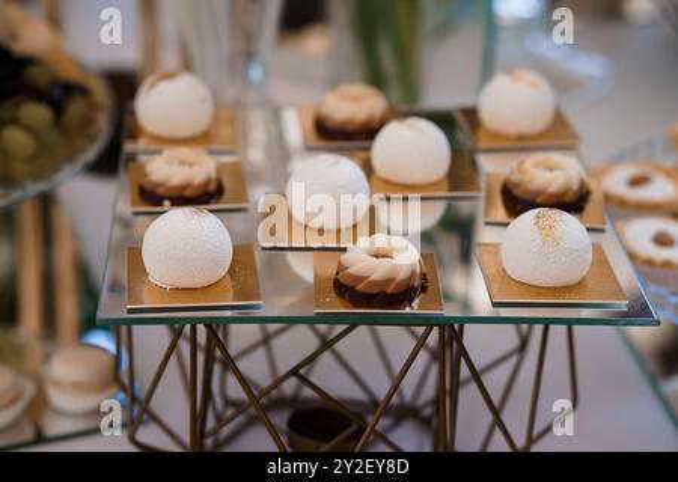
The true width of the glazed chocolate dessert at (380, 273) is 0.06 m.
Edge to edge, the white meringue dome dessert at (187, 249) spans 0.06 m.
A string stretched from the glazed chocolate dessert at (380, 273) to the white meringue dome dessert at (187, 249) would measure 0.13 m.
